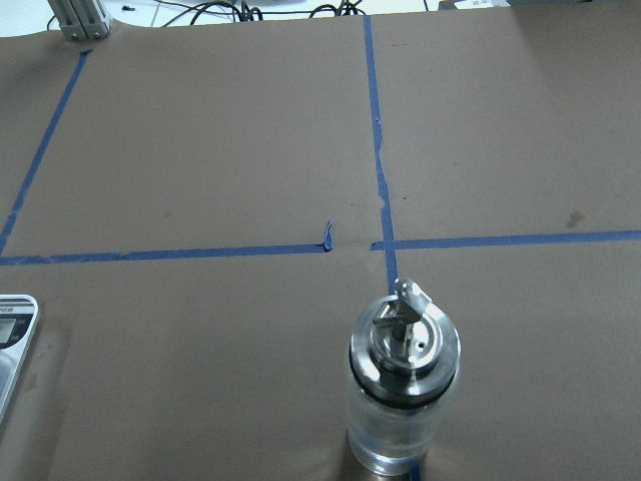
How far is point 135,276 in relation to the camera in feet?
1.448

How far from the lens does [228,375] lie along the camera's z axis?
0.382m

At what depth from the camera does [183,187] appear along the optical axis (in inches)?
19.78

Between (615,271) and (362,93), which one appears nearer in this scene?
(615,271)

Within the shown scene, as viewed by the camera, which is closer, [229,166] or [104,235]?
[104,235]

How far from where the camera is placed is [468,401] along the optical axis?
36.1 cm

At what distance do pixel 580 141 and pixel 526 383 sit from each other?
0.292 metres

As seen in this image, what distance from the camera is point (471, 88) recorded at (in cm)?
57.0

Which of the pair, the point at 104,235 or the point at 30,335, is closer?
the point at 30,335

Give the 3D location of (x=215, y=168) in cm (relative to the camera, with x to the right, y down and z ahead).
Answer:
(-11.8, -7.8, 51.5)

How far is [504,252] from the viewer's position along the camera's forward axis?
1.430 feet

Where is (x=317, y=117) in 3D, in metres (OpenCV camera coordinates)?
(-0.004, -0.145, 0.555)

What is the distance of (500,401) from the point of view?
35.9 cm

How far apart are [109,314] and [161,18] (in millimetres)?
676

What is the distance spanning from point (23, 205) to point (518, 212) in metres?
0.519

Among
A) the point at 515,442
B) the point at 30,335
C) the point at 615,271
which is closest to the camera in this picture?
the point at 515,442

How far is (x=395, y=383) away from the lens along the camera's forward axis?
0.686 ft

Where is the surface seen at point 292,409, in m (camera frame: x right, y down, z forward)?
(-0.023, 0.134, 0.364)

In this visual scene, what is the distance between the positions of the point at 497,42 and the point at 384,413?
22.25 inches

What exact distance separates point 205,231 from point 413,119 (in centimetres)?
27.2

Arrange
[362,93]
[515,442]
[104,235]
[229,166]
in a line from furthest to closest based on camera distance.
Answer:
1. [362,93]
2. [229,166]
3. [104,235]
4. [515,442]

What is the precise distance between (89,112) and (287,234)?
1.064 feet

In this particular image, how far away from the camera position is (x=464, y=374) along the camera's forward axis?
0.373 m
